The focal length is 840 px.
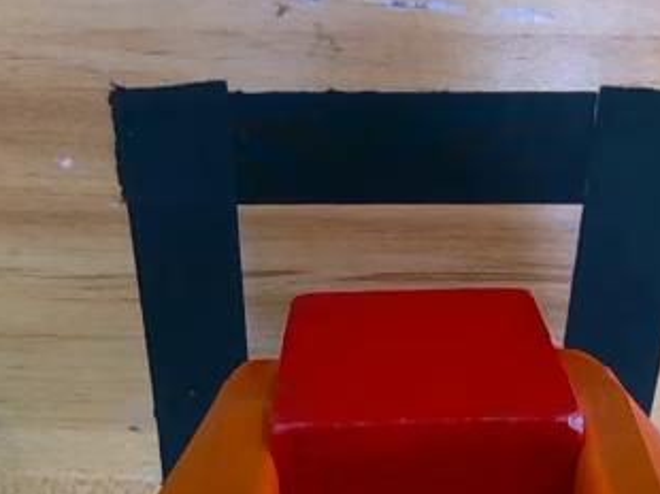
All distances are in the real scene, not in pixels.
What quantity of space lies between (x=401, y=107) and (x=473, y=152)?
0.049ft

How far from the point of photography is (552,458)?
0.109 m

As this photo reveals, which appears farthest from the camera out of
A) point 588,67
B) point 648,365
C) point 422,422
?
point 648,365

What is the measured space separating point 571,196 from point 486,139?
0.019 meters

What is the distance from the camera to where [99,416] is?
0.172 meters

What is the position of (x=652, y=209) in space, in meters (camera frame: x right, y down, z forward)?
(0.058, -0.007, 0.151)

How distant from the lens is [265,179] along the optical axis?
0.499ft

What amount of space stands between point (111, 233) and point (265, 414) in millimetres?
55

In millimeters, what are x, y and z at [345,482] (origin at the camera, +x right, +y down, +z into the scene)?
(2, 32, 112)

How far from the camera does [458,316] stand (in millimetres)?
133

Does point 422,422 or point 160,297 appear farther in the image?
point 160,297

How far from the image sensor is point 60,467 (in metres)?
0.178

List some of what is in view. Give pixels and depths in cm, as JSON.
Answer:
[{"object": "red cube", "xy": [422, 407], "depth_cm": 11.1}, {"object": "rectangle", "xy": [418, 147], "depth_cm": 14.9}]

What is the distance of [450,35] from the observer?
0.142 m

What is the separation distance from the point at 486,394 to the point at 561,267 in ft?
0.166

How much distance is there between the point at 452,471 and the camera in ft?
0.361

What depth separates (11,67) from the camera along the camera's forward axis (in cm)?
14.7

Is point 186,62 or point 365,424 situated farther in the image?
point 186,62
